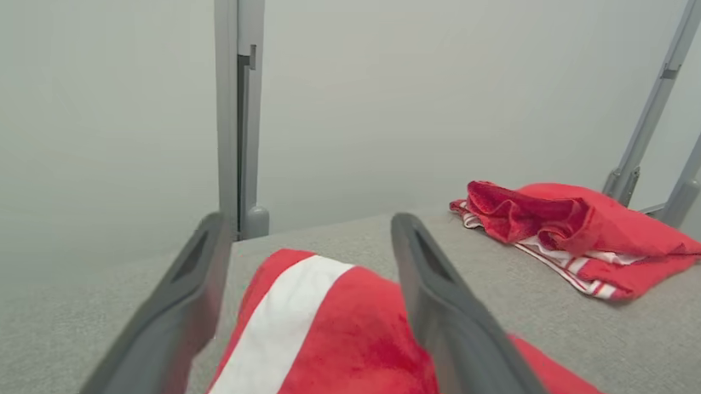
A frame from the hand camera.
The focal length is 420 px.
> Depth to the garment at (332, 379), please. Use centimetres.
about 17.5 centimetres
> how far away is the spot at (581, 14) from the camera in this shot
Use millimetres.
about 834 millimetres
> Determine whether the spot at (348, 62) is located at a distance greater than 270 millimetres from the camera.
yes
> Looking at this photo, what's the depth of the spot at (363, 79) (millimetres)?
about 672 millimetres
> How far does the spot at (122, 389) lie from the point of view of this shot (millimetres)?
about 61 millimetres
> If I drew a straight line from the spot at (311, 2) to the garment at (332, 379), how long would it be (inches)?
about 21.0 inches
